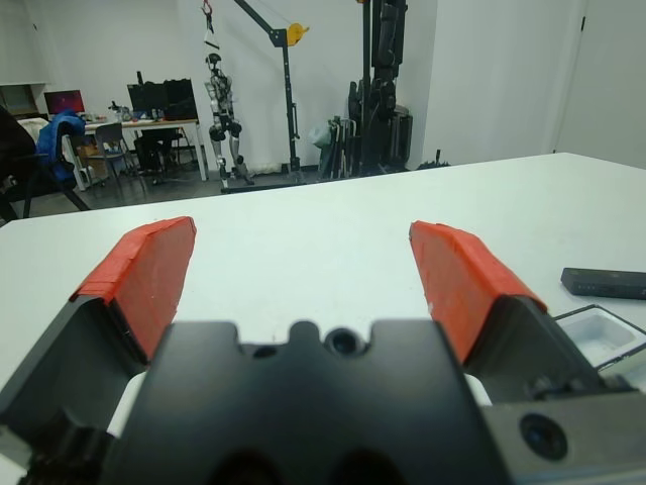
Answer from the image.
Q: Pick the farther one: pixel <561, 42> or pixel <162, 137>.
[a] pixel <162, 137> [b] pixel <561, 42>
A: a
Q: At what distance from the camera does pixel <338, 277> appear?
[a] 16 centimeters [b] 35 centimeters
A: b
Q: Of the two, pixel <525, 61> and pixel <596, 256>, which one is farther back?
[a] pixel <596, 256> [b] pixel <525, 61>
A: b
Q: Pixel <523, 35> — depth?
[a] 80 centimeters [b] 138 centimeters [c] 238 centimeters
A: c
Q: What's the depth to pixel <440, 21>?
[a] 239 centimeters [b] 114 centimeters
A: a
